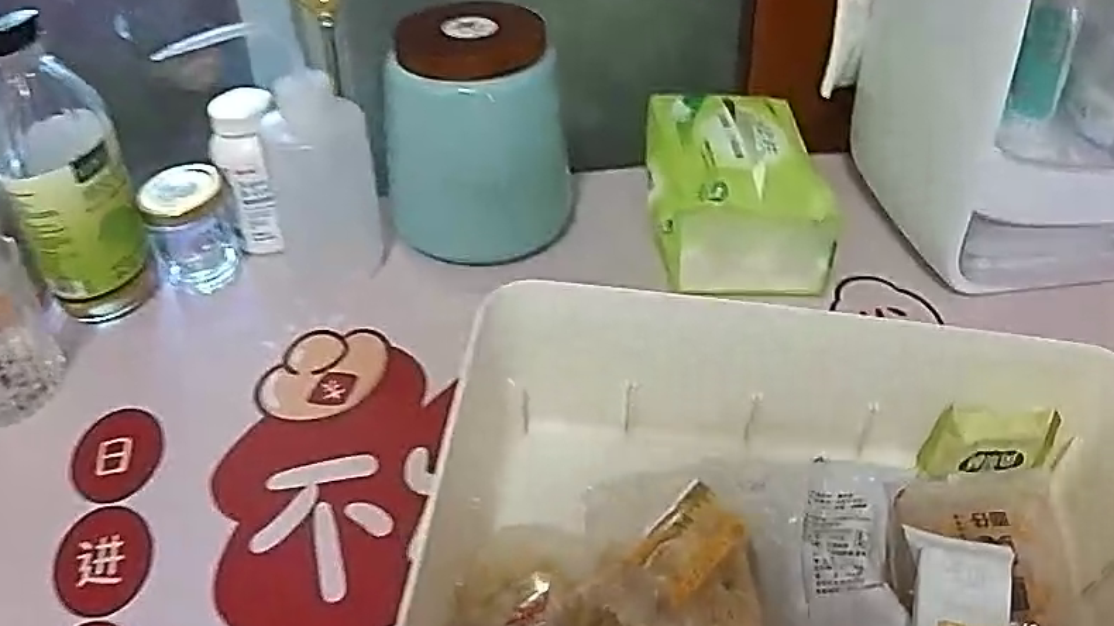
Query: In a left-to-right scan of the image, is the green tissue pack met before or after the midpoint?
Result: after
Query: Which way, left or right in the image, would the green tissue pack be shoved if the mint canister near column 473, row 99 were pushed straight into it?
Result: right
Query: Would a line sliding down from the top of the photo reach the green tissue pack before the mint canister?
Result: no
